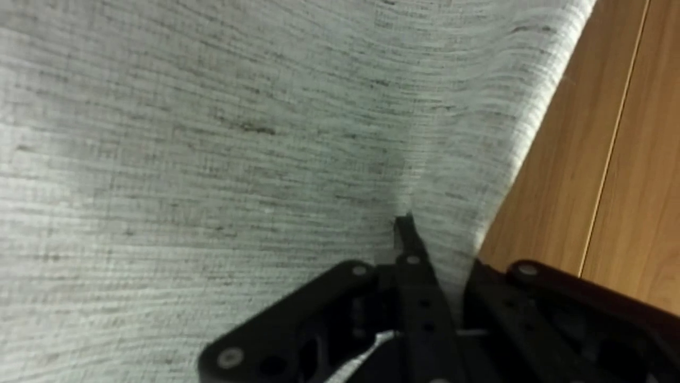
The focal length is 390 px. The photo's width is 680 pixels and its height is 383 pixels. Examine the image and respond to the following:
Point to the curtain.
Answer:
(239, 159)

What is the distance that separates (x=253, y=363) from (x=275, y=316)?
0.02m

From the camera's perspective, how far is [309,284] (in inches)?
4.49

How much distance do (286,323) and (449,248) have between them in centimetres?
6.7

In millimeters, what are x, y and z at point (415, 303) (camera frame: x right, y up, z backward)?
(18, -28, -98)

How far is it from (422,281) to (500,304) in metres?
0.02

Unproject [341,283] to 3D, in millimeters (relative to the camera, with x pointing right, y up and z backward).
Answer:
(0, -26, -113)

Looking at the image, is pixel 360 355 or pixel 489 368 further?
pixel 360 355

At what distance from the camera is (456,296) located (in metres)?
0.12

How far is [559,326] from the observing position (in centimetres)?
11.0

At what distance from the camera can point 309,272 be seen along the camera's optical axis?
0.17 m

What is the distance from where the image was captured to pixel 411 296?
10.1cm

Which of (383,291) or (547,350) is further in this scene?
(383,291)

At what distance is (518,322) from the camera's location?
91 mm

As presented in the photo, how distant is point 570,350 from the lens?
79mm

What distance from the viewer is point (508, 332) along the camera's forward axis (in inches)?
3.44

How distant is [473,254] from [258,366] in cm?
7.9
